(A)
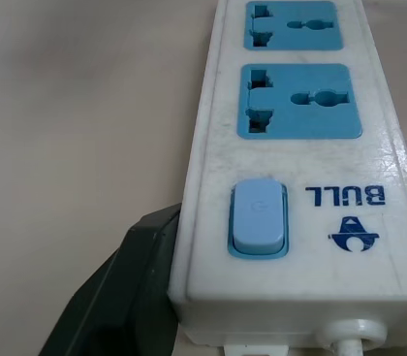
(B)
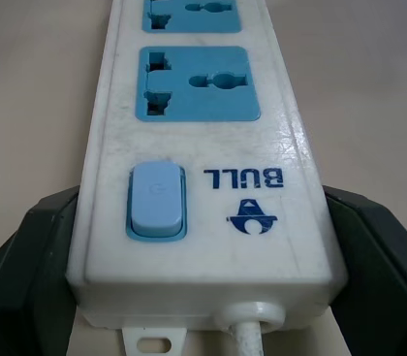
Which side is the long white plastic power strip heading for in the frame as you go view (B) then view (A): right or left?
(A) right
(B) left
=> A
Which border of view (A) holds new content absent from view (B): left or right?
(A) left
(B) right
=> A
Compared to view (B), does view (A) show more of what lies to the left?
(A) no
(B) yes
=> B
